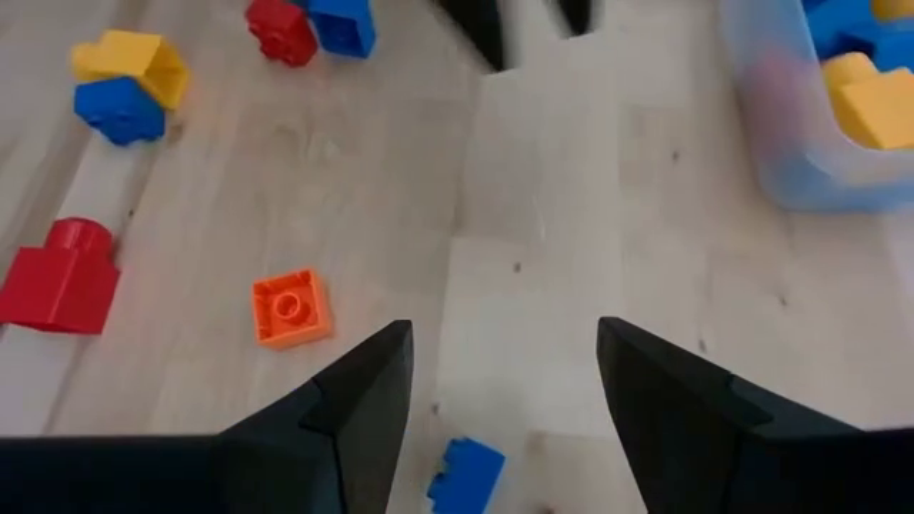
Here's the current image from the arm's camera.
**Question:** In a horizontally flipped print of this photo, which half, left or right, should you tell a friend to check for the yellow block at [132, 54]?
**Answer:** Right.

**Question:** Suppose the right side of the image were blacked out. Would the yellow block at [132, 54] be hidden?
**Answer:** No.

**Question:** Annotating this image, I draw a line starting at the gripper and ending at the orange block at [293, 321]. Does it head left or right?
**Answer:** Left.

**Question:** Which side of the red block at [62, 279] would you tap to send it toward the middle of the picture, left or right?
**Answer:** Left.

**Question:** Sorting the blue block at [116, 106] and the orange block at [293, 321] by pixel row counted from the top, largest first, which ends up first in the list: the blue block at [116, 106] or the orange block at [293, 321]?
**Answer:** The orange block.

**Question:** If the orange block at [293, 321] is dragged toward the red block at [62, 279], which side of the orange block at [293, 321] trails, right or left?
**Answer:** Right.

